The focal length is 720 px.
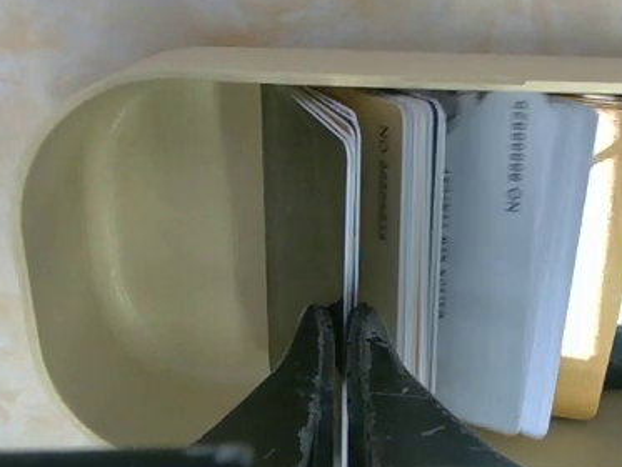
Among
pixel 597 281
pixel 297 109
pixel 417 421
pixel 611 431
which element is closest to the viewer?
pixel 417 421

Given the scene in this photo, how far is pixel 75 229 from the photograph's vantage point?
195 millimetres

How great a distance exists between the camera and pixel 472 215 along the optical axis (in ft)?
0.553

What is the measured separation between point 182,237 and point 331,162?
0.076 m

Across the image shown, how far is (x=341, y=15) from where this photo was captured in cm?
17.9

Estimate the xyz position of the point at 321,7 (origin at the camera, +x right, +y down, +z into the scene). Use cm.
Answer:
(0.3, -5.6, 17.8)

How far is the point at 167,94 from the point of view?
18.9 centimetres

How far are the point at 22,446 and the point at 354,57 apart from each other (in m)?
0.163

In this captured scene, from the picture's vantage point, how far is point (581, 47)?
0.178 metres

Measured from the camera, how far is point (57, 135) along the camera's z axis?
175 millimetres

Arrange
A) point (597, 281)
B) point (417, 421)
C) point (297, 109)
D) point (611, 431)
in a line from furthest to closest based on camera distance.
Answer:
point (611, 431), point (597, 281), point (297, 109), point (417, 421)

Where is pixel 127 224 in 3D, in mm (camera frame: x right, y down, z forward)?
(-51, -3, 205)

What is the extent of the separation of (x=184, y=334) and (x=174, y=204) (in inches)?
1.60

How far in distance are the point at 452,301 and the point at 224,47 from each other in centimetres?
8.3

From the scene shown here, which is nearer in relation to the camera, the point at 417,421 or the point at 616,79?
the point at 417,421

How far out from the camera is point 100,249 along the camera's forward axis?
0.677 feet

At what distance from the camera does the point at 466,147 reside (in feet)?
0.537

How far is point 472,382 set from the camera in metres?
0.180

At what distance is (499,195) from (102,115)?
10.1 centimetres

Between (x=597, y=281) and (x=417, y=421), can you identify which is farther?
(x=597, y=281)

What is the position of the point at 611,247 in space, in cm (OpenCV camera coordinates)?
(7.3, 0.3, 17.2)
